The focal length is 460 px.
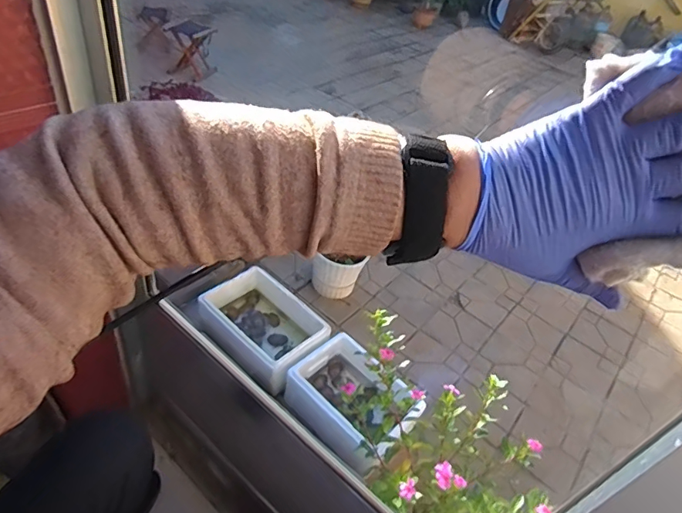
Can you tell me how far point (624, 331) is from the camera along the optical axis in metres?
2.041

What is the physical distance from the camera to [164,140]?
227 millimetres

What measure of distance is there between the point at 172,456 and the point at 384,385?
0.522 metres

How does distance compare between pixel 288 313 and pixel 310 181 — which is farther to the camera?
pixel 288 313

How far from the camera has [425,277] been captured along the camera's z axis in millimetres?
2032

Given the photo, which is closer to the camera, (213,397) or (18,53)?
(18,53)

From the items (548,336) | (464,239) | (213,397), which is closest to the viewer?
(464,239)

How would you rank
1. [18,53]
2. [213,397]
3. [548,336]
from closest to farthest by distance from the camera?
[18,53] < [213,397] < [548,336]

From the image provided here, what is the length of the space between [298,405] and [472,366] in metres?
0.693

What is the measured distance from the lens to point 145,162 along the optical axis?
0.224 m

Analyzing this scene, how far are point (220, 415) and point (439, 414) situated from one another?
1.750 feet

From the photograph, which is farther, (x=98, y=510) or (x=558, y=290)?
(x=558, y=290)

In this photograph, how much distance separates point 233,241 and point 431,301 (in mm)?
1770

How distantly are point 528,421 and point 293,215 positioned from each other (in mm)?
1683

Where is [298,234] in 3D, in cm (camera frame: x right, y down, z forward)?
(-2.3, -1.2, 25.0)

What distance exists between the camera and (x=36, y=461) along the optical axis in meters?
0.598

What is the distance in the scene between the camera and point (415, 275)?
2.027 metres

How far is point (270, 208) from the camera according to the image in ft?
0.776

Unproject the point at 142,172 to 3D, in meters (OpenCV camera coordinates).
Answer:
(-0.096, -0.040, 0.223)

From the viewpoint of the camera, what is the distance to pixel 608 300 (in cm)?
28.4

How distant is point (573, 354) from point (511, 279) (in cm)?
42.3

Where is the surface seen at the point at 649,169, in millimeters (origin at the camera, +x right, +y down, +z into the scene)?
(161, -45, 241)

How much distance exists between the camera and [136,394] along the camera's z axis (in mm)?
1083
